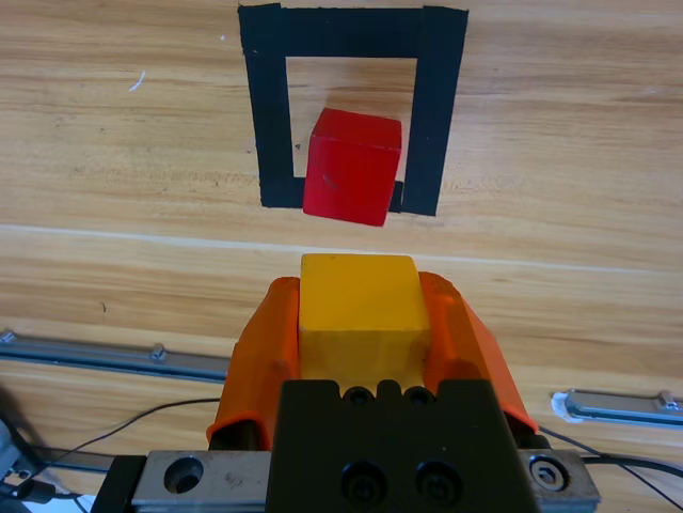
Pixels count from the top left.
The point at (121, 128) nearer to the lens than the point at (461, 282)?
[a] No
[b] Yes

[b] Yes

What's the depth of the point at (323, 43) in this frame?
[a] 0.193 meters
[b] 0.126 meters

[a] 0.193 meters

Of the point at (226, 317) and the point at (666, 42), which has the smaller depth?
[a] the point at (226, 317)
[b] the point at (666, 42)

[b] the point at (666, 42)

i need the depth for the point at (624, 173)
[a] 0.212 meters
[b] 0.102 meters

[a] 0.212 meters

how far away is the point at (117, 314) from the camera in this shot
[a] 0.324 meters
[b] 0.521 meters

[a] 0.324 meters

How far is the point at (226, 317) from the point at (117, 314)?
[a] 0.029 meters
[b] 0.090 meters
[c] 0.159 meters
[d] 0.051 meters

[b] 0.090 meters

